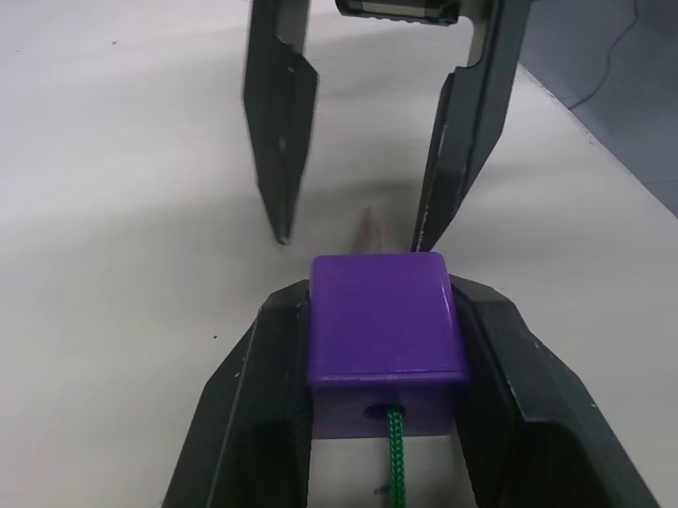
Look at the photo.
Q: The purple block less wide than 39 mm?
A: Yep
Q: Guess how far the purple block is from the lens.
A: Roughly 73 mm
